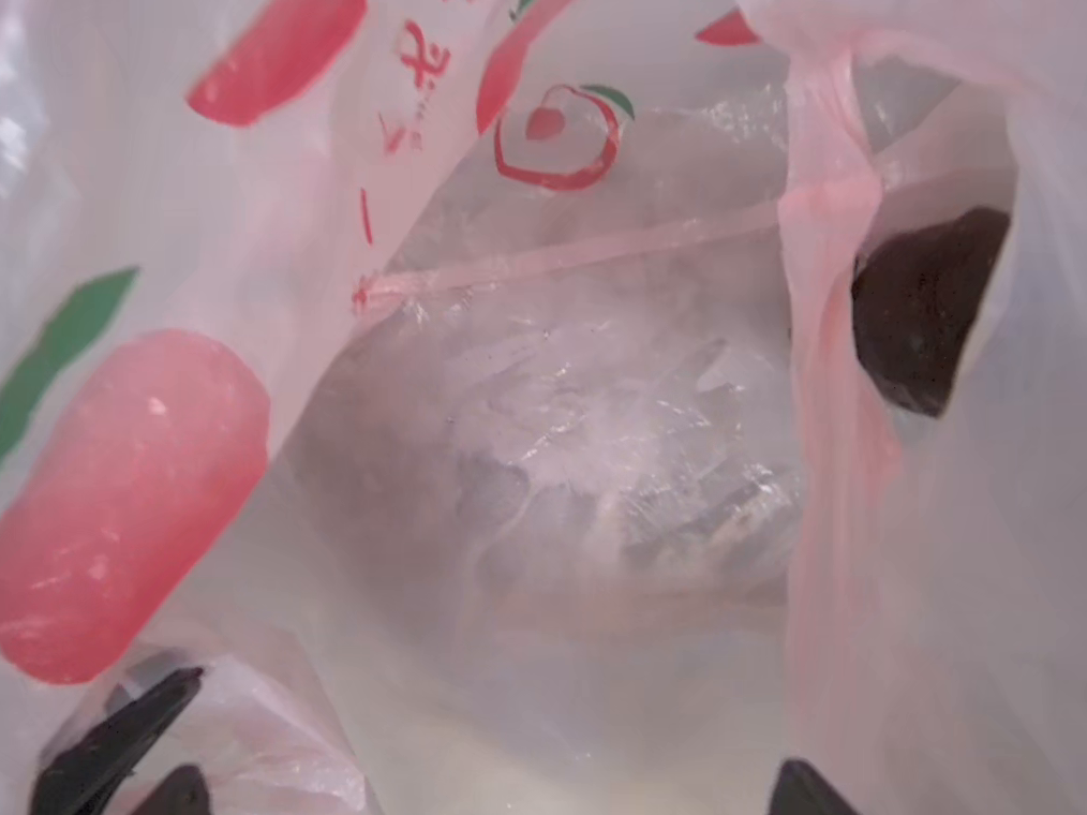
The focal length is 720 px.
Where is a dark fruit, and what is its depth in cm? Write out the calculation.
Position in the image: (926, 312)
Edge pixels: (881, 395), (942, 221)
Size in pixels = √((942 - 881)² + (395 - 221)²) = 184 px
Actual size ≈ 5.4 cm
Distance from the camera = focal length · actual size / size in pixels = 720 · 5.4 / 184 = 21.1 cm
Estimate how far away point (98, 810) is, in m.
0.174
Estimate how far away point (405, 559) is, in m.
0.317
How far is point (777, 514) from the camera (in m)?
0.262
